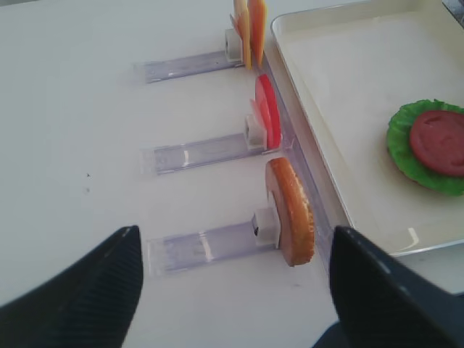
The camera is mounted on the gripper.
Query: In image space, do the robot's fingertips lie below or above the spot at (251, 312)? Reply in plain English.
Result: The robot's fingertips appear above the spot at (251, 312) in the photo.
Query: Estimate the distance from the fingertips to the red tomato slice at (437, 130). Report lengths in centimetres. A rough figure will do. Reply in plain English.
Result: It's 35 cm.
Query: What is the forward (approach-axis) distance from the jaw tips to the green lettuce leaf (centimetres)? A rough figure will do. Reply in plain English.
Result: 22 cm in the pointing direction.
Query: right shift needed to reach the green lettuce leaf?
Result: yes
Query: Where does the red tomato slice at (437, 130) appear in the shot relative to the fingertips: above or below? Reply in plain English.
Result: The red tomato slice at (437, 130) appears above the fingertips in the shot.
